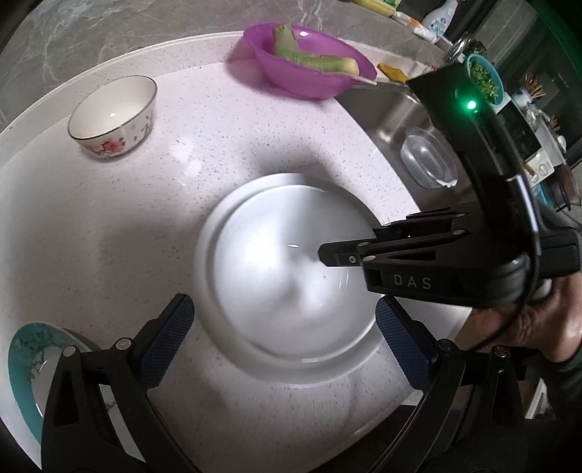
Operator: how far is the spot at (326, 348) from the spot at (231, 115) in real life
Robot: Approx. 253 millimeters
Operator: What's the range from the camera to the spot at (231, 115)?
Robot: Approx. 226 millimeters
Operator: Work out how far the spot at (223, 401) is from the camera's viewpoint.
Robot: Approx. 132 millimeters
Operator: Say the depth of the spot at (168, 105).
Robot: Approx. 210 millimeters
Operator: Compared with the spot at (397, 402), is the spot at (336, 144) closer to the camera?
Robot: No
